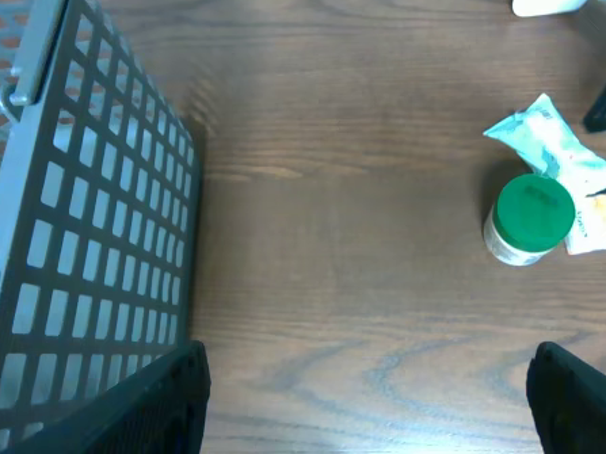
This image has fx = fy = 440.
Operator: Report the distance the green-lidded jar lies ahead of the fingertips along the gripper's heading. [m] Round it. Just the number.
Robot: 0.26
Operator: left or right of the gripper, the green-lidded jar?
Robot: right
